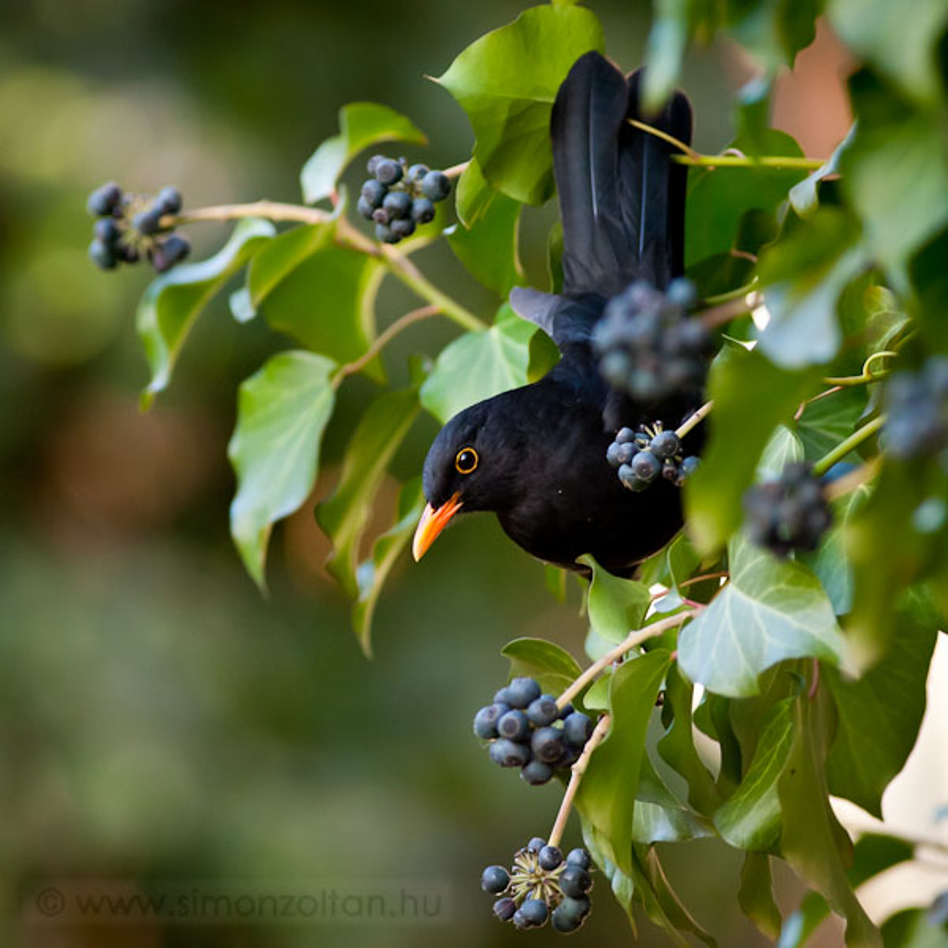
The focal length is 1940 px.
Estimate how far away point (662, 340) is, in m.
0.42
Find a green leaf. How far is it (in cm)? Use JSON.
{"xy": [819, 822], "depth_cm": 53.6}
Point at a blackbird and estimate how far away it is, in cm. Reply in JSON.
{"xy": [574, 398], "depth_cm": 72.8}
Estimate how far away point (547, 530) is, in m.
0.73
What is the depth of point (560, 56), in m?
0.64
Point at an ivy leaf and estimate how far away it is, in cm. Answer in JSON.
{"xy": [275, 446], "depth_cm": 72.6}
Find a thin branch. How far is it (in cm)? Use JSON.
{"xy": [620, 653], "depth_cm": 53.0}
